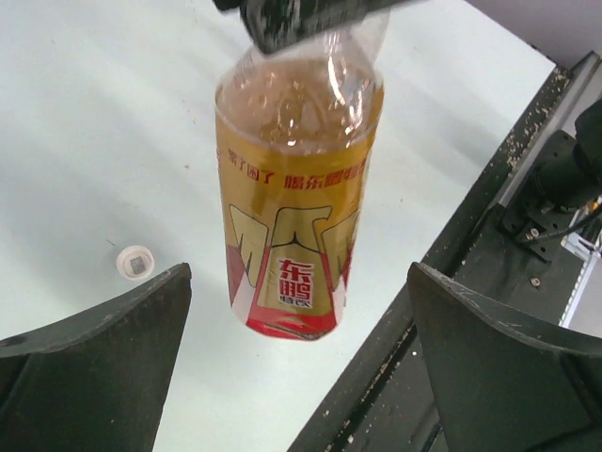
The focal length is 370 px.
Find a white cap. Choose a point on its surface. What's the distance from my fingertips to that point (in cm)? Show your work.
Where the fingertips would meet: at (299, 272), depth ~ 14.9 cm
White cap: at (134, 261), depth ~ 33.4 cm
Forward = object depth - fingertip depth = 33.4 - 14.9 = 18.5 cm
Right of the fingertips ~ -15.3 cm
Down from the fingertips ~ 1.2 cm
Distance = sqrt(forward**2 + right**2 + down**2) = sqrt(18.5**2 + (-15.3)**2 + 1.2**2) = 24.0 cm
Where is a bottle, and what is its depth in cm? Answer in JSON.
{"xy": [297, 110], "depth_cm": 11.9}
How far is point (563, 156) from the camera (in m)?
0.414
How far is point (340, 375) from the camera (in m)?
0.330
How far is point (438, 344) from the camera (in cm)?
11.6
